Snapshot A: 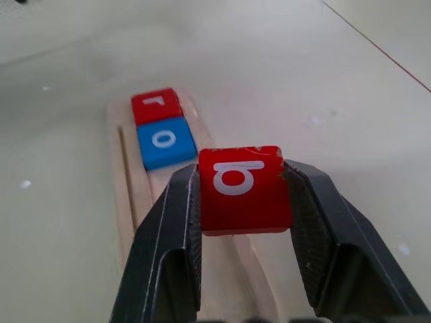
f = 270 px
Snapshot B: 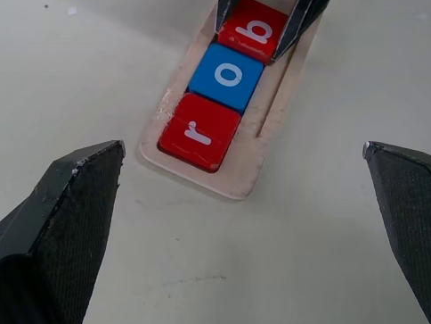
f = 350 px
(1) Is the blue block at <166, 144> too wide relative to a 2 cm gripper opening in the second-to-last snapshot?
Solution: yes
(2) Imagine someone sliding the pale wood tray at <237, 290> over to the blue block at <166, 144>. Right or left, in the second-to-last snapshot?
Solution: left
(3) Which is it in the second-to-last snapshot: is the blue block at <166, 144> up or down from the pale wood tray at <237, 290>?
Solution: up
